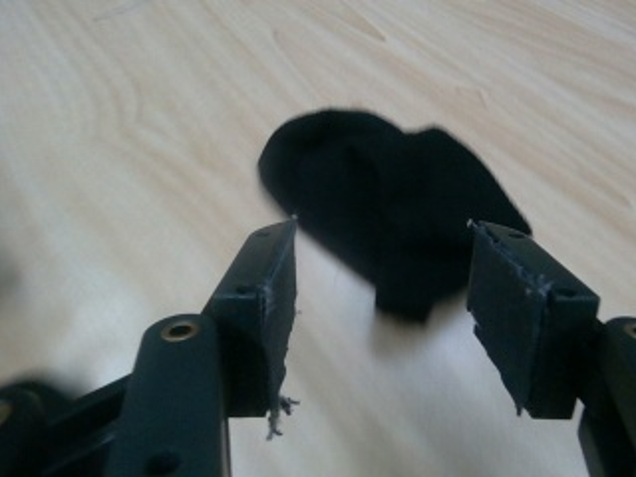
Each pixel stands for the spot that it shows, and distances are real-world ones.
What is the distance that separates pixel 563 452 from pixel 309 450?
3.69 inches

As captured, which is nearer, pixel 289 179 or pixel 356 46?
pixel 289 179

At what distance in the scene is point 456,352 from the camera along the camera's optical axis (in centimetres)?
17.5

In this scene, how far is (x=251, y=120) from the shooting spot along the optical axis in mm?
253

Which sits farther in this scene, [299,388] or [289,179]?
[289,179]

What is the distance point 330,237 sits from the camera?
0.674 feet

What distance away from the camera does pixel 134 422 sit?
53 millimetres

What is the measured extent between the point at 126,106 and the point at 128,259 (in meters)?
0.11

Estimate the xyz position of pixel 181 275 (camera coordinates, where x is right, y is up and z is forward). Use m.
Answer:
(-0.063, -0.017, 0.204)

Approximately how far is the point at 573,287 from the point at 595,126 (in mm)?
211

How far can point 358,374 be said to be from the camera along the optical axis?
17.4 centimetres

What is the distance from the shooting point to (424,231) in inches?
6.91

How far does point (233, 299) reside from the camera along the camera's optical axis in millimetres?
73

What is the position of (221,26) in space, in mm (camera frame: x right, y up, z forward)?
(-67, 148, 304)

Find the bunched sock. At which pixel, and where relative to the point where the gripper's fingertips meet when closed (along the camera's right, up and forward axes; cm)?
(388, 211), offset (1.5, 1.8, 7.1)

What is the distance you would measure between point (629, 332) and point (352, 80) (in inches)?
9.16

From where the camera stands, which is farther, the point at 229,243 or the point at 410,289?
the point at 229,243

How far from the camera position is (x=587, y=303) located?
0.07 m
